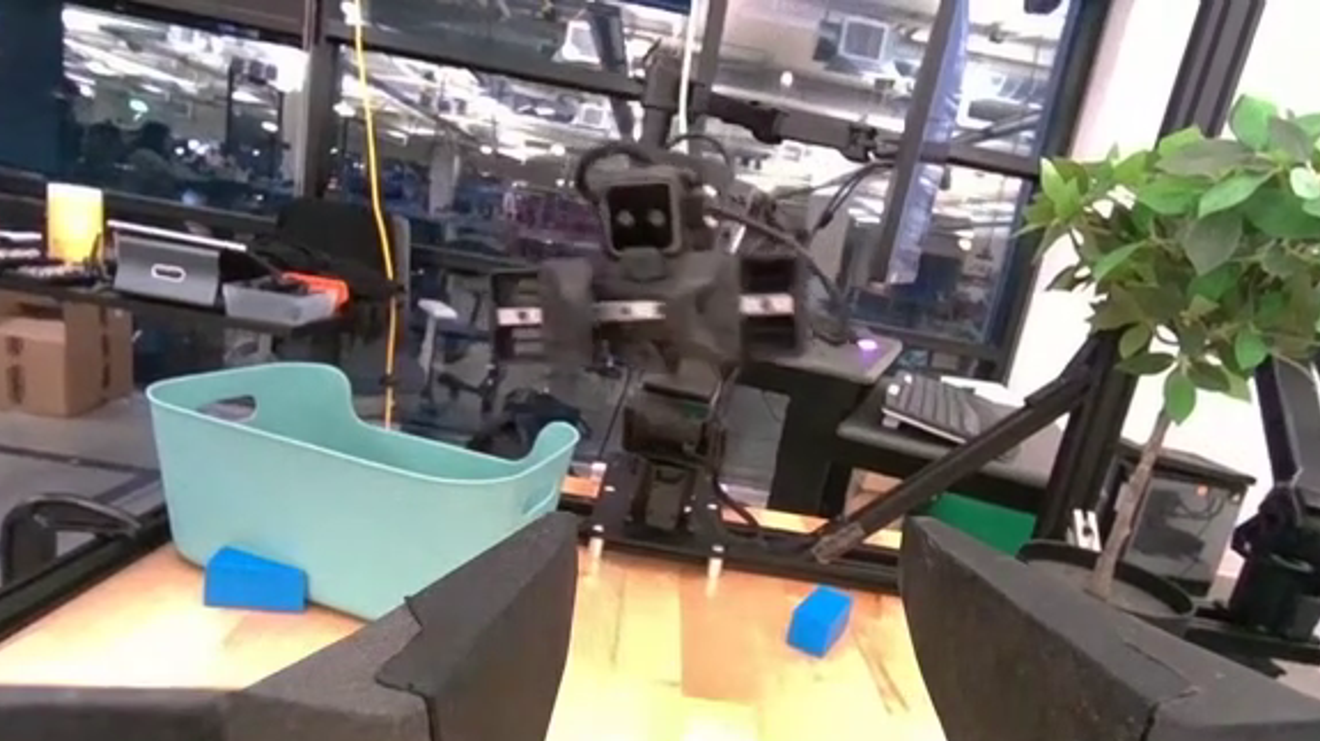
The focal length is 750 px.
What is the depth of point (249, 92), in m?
3.125
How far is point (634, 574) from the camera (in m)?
0.628
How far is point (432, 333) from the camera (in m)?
3.158
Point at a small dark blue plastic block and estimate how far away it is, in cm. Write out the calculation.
Position in the image: (255, 583)
Edges: (205, 575), (305, 583)
Apparent size = √((305 - 205)² + (583 - 575)²) = 100 px
Physical size ≈ 6.2 cm
Depth = focal length × physical size / apparent size = 750 × 6.2 / 100 = 46.5 cm
